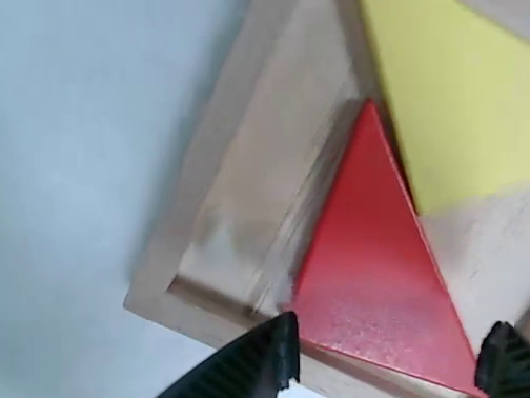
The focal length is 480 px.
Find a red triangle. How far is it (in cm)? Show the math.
Position in the image: (370, 285)
Opposite edges: (293, 305), (429, 250)
Size in pixels = sqrt((429 - 293)^2 + (305 - 250)^2) = 147 px
Actual size: about 4.4 cm
Depth = focal length * actual size / size in pixels = 480 * 4.4 / 147 = 14.4 cm
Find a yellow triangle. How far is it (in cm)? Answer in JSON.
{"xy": [481, 104], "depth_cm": 12.7}
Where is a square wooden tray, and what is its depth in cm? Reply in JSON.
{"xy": [199, 179], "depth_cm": 13.7}
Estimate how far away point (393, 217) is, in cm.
13.8
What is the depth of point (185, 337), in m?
0.160
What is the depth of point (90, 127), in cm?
14.0
